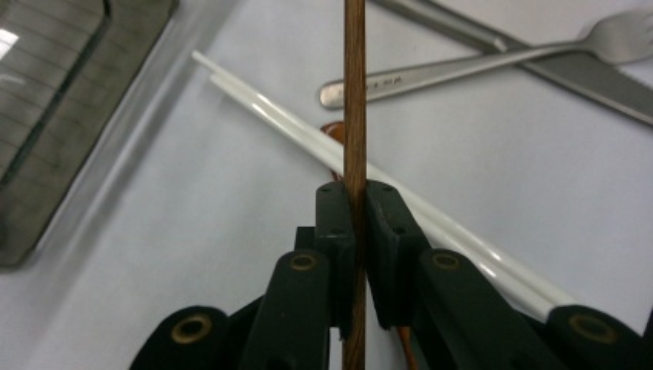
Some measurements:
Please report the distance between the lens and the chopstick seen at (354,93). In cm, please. Its depth is about 9.3 cm.
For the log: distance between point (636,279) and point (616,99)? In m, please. I'd say 0.083 m.
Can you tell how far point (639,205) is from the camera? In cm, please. 15.3 cm from the camera.
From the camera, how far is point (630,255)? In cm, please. About 14.9 cm from the camera.
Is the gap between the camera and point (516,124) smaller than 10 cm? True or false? false
